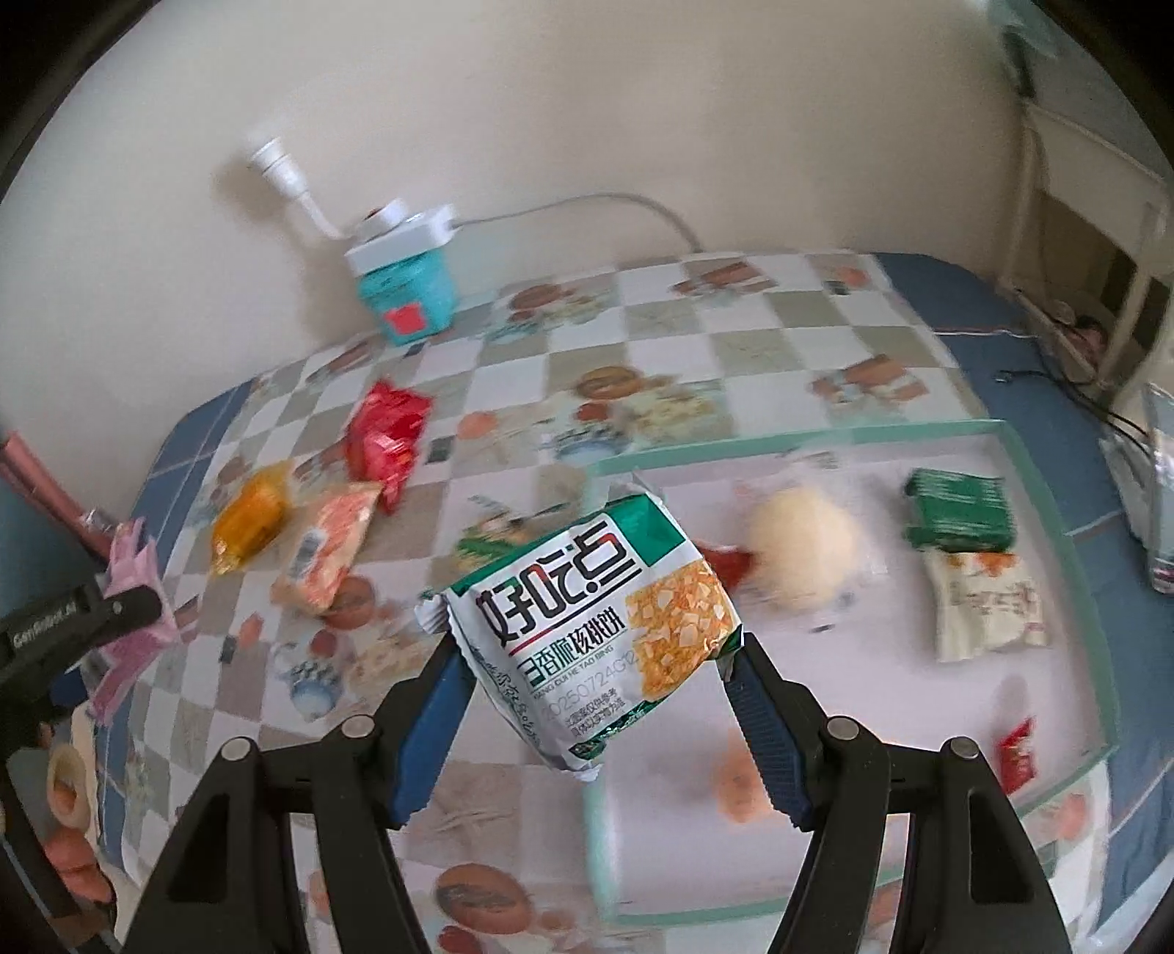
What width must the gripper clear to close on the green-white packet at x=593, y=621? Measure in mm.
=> 61 mm
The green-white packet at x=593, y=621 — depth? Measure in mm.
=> 102 mm
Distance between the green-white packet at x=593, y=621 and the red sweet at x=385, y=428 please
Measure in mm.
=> 249 mm
